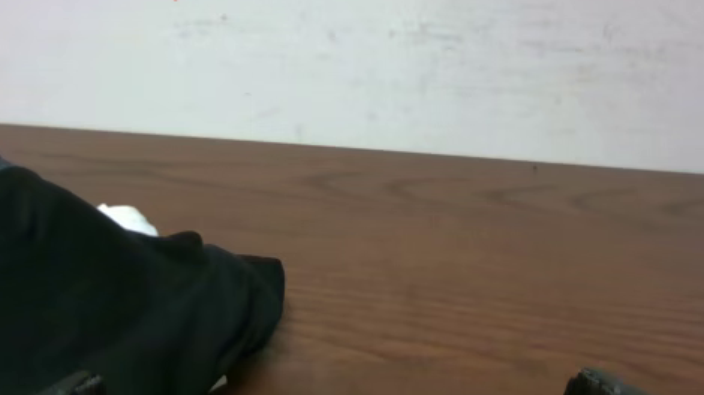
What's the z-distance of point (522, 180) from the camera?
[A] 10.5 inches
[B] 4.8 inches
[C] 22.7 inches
[C] 22.7 inches
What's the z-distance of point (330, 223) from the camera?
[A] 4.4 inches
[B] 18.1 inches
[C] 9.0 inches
[B] 18.1 inches
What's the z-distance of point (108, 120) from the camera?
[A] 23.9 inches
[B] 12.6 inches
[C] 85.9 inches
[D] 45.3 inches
[A] 23.9 inches
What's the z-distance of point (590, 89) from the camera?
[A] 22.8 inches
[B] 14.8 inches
[A] 22.8 inches
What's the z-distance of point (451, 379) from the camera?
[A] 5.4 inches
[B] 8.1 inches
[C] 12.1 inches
[C] 12.1 inches
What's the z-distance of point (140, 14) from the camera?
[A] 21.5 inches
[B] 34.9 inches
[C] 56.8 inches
[A] 21.5 inches
